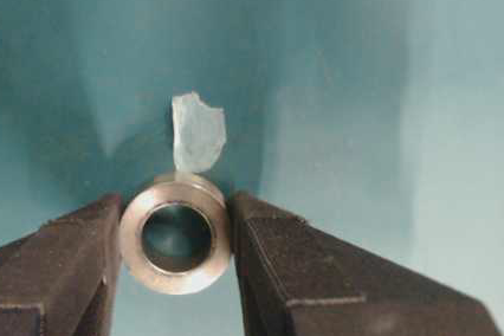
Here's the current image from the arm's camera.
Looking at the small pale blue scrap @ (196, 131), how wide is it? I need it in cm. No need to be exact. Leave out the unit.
1
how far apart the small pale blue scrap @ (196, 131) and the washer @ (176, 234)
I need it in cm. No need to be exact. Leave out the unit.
3
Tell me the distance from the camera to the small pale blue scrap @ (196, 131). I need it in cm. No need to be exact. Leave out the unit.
17
